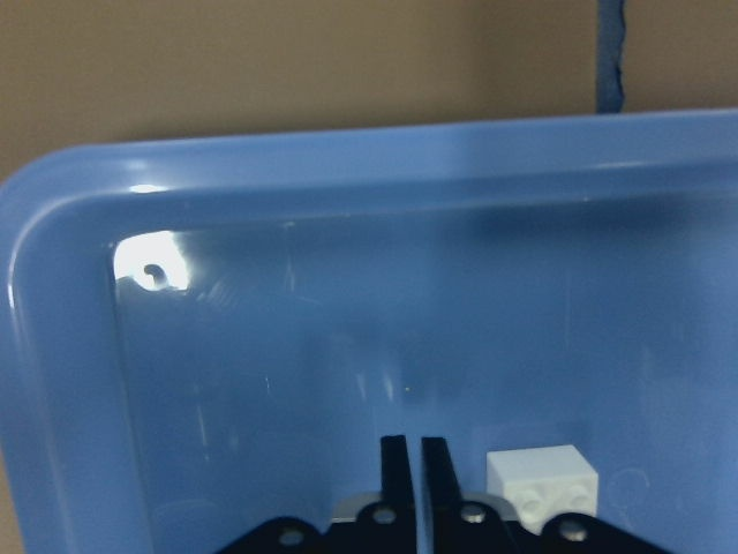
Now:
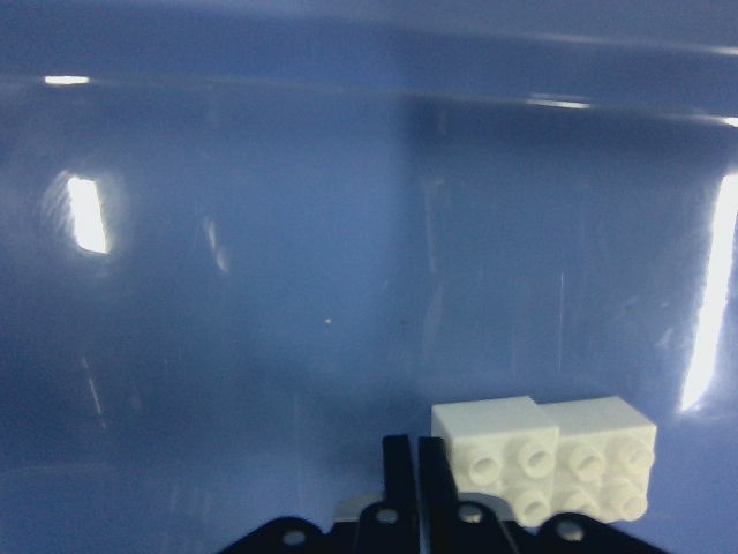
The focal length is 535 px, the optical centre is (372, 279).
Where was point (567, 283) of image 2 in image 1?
[596, 343]
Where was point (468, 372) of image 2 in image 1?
[516, 423]
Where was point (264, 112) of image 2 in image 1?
[332, 235]
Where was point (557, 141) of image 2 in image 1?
[573, 229]
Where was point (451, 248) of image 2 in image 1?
[491, 324]
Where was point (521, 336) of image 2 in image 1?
[560, 390]
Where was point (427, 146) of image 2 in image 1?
[463, 245]
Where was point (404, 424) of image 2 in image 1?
[464, 470]
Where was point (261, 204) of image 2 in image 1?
[334, 305]
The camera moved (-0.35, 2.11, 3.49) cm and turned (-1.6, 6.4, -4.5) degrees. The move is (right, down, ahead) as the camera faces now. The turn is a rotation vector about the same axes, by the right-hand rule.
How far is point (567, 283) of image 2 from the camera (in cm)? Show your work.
Same point in image 1: (596, 343)
Lens distortion: small
With the camera's turn undone = (596, 343) rotated by (1.6, -6.4, 4.5) degrees = (523, 340)
Parallax in y = 340 − 283 = 57 px
Pixels from centre = 340 − 279 = 61 px
Depth = (focal length × move down − pixels from centre × move ahead) / parallax = (535 × 2.11 − 61 × 3.49) / 57 = (1128.85 − 212.89) / 57 = 915.96 / 57 = 16.1 cm
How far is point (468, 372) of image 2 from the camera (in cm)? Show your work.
Same point in image 1: (516, 423)
Lens distortion: small
With the camera's turn undone = (516, 423) rotated by (1.6, -6.4, 4.5) degrees = (442, 412)
Parallax in y = 412 − 372 = 40 px
Pixels from centre = 412 − 279 = 133 px
Depth = (focal length × move down − pixels from centre × move ahead) / parallax = (535 × 2.11 − 133 × 3.49) / 40 = (1128.85 − 464.17) / 40 = 664.68 / 40 = 16.6 cm
